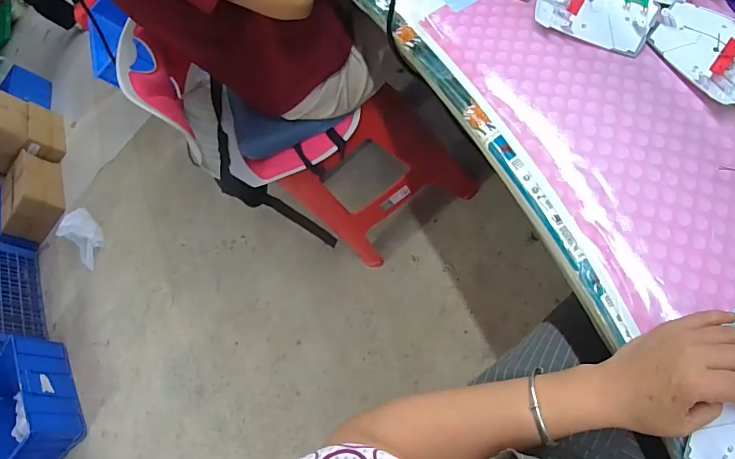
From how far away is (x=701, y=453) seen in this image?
26.4 cm

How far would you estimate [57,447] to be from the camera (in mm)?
1548

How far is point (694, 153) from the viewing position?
34.6cm

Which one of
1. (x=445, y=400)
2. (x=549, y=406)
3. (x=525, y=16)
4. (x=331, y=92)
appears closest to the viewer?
(x=549, y=406)

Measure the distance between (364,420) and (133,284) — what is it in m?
1.570

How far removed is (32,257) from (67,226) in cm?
59.6

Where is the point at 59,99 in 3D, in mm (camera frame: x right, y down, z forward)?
(-1815, -871, 2430)

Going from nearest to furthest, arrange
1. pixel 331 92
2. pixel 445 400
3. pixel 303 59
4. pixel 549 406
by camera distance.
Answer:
1. pixel 549 406
2. pixel 445 400
3. pixel 303 59
4. pixel 331 92

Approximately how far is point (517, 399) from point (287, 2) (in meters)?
0.491

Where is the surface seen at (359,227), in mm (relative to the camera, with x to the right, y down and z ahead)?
(-17, -4, 1104)

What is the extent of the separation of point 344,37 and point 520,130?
0.426 m

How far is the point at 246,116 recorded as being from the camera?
0.890 metres

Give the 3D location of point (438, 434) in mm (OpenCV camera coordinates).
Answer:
(53, 146, 325)

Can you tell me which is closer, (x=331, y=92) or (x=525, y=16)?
(x=525, y=16)

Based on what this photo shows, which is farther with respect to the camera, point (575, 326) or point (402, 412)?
point (575, 326)

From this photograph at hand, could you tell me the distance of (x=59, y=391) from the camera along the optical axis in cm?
158.3

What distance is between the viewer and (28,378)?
4.976ft

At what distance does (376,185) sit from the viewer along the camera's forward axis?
1346mm

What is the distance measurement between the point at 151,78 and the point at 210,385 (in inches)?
39.40

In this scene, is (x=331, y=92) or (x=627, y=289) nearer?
(x=627, y=289)

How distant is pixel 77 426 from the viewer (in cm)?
157.6

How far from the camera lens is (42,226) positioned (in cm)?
203.3

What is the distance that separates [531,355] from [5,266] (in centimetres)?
238.9
